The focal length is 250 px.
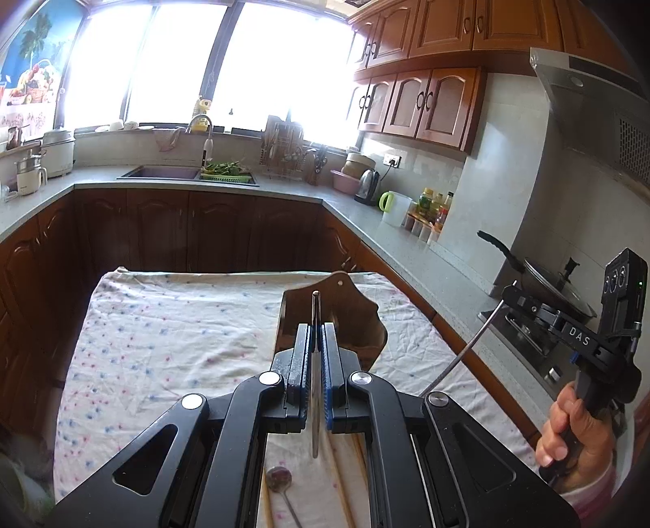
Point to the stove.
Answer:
(524, 336)

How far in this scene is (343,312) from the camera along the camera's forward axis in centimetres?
36.4

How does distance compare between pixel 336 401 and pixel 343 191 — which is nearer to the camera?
pixel 336 401

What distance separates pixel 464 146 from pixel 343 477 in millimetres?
1088

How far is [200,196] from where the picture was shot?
3.705ft

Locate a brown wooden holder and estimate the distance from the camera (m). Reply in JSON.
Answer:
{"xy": [358, 303], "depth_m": 0.362}

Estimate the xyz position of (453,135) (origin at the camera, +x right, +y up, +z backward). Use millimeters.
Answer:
(589, 550, -821)

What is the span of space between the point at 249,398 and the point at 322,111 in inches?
83.54

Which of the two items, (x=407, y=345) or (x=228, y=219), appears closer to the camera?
(x=407, y=345)

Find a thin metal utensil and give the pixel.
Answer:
(316, 431)

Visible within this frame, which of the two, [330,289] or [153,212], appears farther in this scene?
[153,212]

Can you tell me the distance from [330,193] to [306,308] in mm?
1312

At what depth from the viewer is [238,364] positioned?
1.233 feet

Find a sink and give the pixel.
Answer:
[163, 173]

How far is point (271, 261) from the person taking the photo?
1456 millimetres

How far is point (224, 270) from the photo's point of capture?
138.4cm

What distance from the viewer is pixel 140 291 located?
445mm

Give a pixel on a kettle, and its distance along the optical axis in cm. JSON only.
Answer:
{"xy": [368, 187], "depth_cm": 147.0}

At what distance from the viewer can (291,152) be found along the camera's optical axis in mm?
1501

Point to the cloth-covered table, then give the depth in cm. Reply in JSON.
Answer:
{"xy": [171, 337], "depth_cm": 37.7}

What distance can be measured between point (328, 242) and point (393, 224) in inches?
13.55

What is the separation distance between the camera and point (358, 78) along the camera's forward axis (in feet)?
4.70

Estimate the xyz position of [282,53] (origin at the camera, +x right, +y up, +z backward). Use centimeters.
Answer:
(-23.8, 164.9, -140.7)
